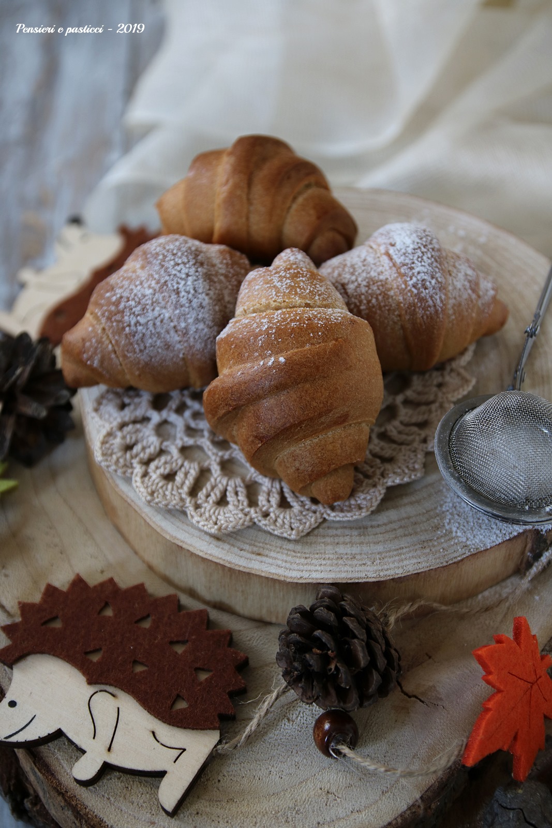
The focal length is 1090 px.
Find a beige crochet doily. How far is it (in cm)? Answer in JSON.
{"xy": [233, 484], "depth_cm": 46.1}
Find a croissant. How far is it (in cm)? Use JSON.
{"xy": [295, 381], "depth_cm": 42.3}
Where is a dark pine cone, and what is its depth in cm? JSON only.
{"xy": [338, 652], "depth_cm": 40.0}
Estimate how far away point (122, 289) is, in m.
0.478
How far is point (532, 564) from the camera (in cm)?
46.3
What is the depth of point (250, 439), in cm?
43.4
